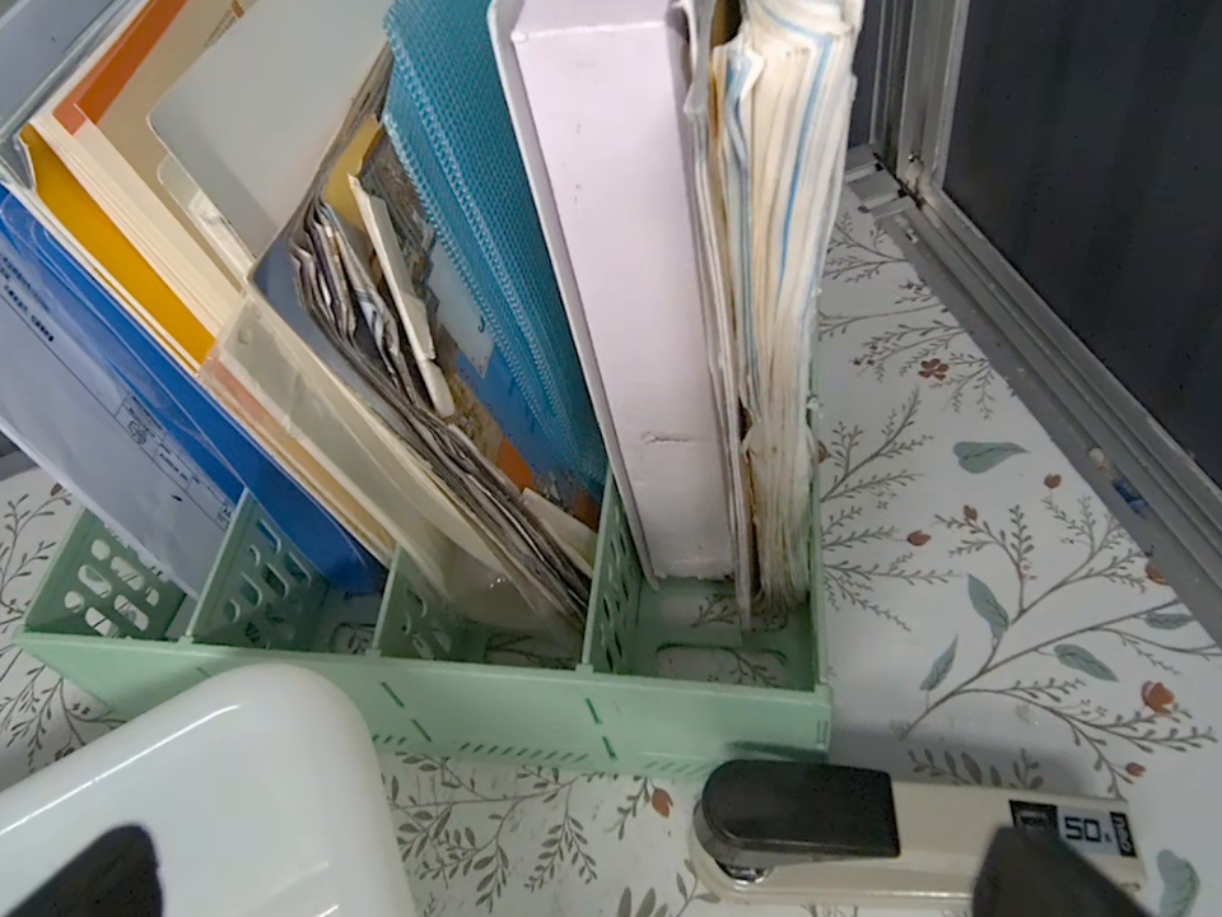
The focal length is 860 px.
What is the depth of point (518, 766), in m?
0.374
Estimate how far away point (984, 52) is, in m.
0.510
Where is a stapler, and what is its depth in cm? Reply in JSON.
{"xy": [806, 832], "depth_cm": 29.2}
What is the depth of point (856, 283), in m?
0.516
